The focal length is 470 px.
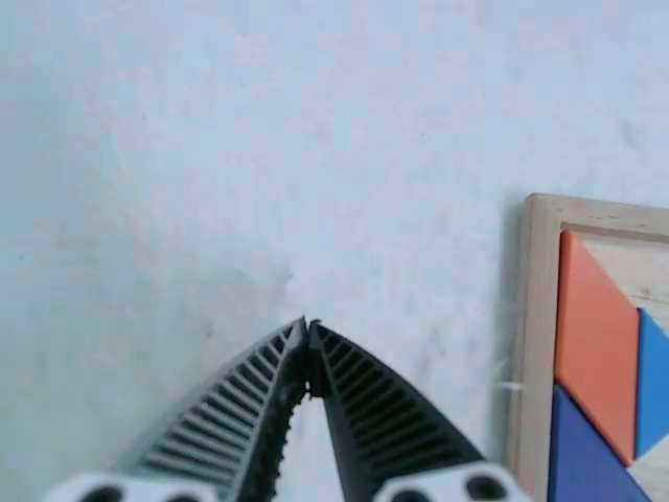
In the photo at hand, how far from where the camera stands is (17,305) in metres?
0.157

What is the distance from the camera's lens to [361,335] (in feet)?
0.513

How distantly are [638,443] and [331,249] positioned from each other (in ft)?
0.370

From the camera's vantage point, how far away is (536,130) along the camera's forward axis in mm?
173

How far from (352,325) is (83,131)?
11.9 cm

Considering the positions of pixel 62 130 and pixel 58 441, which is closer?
pixel 58 441

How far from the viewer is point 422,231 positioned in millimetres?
165

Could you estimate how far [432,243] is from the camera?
0.164 m

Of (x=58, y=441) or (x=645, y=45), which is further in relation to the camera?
(x=645, y=45)

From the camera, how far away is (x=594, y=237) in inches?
6.42

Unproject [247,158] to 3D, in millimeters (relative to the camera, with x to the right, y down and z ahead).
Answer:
(-32, -34, 170)

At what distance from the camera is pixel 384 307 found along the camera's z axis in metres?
0.159

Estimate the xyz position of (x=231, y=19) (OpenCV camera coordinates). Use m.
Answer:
(-0.040, -0.090, 0.182)

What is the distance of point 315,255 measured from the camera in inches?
6.38

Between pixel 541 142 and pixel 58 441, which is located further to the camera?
pixel 541 142

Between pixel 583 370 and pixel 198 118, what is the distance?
156mm

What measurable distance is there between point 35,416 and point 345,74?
0.157 m

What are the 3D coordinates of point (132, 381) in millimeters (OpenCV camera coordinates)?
(-65, 41, 152)

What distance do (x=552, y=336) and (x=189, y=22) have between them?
0.566 ft

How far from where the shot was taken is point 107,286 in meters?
0.159

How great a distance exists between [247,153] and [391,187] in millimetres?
53
